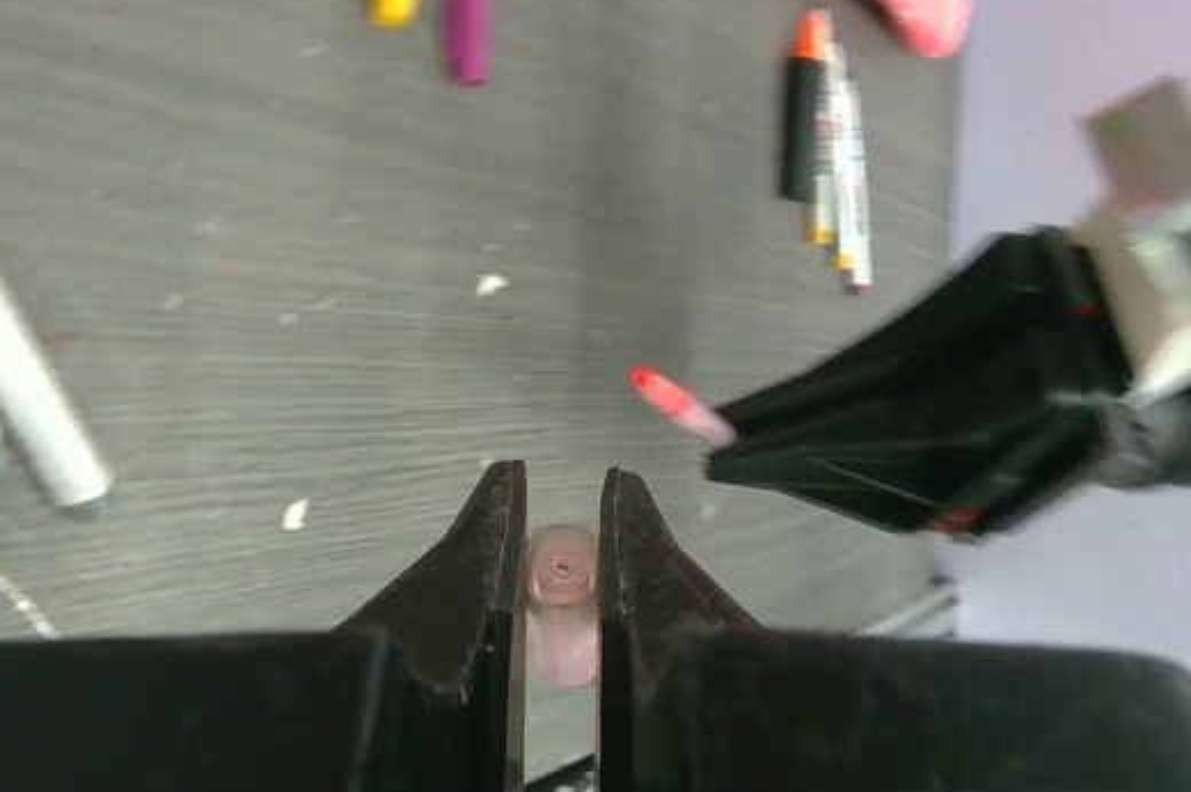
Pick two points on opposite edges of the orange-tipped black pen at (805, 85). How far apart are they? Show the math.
Actual size ≈ 10.3 cm
Edge pixels: (793, 199), (814, 10)
Size in the image = √((814 − 793)² + (199 − 10)²) = 190 px
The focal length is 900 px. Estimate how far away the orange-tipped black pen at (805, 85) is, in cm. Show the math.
Depth = focal length × actual size ÷ size in the image = 900 × 10.3 ÷ 190 = 48.8 cm
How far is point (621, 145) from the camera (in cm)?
37.3
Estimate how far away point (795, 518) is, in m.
0.522
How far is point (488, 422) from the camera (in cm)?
32.2
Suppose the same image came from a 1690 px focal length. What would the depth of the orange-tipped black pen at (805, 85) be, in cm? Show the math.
Depth = focal length × actual size ÷ size in the image = 1690 × 10.3 ÷ 190 = 91.6 cm
